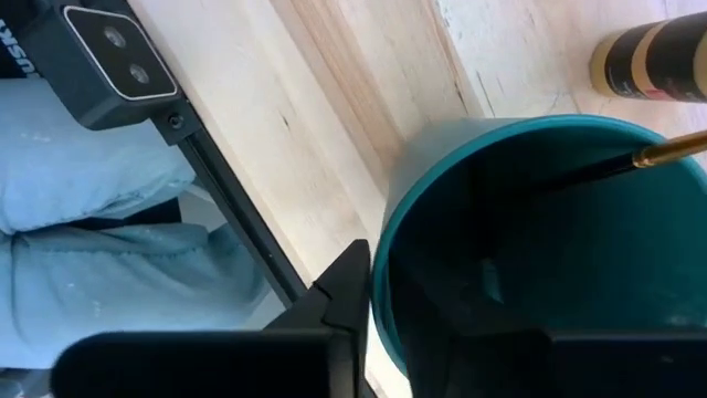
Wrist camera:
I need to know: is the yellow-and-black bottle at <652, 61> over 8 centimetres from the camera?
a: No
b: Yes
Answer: b: Yes
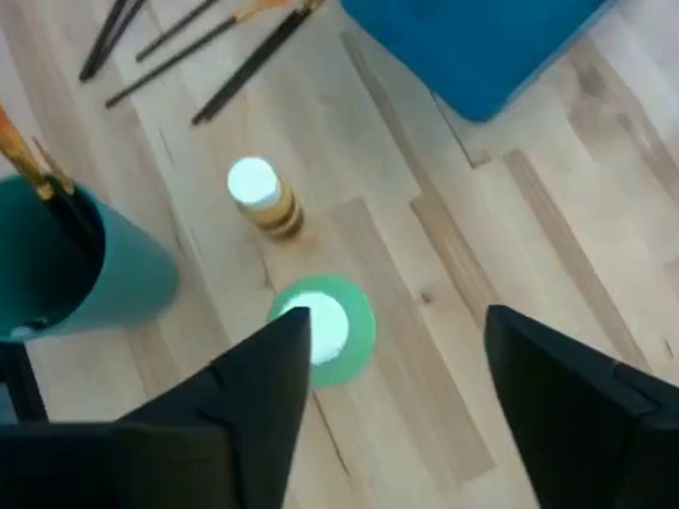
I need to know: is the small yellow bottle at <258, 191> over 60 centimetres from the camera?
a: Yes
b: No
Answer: b: No
